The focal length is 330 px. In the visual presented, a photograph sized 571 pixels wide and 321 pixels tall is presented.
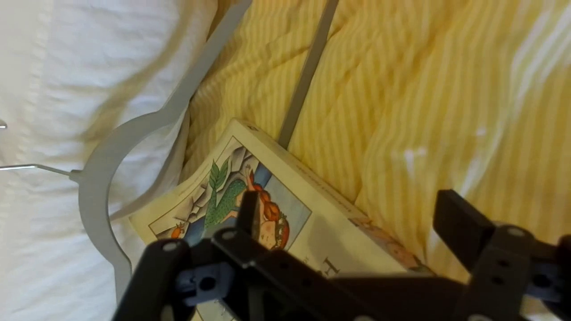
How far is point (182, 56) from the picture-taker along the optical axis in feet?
0.893

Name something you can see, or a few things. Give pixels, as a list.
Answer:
- grey clothes hanger (93, 192)

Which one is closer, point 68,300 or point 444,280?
point 444,280

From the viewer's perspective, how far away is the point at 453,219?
14.2 centimetres

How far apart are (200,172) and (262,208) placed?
0.266ft

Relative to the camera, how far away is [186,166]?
342 mm

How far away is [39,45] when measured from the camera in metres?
0.219

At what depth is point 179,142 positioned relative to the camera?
0.332 metres

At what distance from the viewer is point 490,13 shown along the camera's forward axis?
0.503 feet

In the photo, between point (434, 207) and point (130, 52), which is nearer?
point (434, 207)

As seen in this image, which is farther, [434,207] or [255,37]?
[255,37]

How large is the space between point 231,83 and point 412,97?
0.581 ft

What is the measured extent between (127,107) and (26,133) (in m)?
0.070

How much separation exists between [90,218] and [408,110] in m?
0.236

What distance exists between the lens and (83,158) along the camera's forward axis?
0.250 metres

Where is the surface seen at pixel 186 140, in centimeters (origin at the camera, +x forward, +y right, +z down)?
(34.5, -10.7, -2.3)

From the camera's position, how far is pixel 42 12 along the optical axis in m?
0.212

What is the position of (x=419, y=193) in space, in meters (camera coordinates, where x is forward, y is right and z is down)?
(0.177, 0.072, 0.017)
